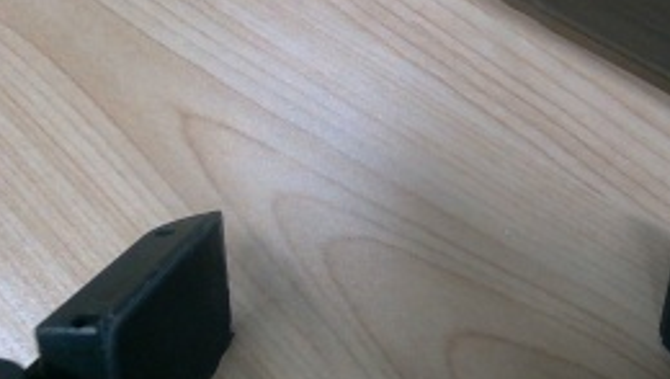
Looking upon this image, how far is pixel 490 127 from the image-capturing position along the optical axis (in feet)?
0.398

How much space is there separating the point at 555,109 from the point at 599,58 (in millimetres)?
20

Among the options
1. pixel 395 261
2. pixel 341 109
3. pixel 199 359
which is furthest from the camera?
pixel 341 109

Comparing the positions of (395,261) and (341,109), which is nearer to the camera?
(395,261)

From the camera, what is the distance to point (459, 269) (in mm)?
105

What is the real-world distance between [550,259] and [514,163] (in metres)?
0.022

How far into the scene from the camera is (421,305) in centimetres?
10.2

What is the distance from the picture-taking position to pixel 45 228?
0.118 m

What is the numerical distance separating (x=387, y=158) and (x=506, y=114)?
29mm

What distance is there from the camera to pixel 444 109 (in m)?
0.125

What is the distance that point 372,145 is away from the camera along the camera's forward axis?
0.399 ft

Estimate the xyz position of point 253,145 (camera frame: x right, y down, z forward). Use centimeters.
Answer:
(-1.7, -0.9, 12.4)

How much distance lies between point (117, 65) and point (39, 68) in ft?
0.060

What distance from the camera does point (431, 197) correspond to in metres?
0.114

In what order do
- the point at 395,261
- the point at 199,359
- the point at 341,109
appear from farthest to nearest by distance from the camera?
1. the point at 341,109
2. the point at 395,261
3. the point at 199,359

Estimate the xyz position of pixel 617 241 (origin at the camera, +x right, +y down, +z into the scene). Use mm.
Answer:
(56, 10, 105)

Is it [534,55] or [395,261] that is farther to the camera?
[534,55]

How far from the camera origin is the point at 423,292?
10.3cm

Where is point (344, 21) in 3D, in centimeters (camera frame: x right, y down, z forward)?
(0.3, -4.1, 14.1)

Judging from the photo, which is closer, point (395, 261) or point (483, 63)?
point (395, 261)

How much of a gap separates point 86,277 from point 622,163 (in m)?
0.111

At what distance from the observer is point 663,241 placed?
0.340 ft

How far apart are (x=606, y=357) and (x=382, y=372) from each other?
0.131 feet
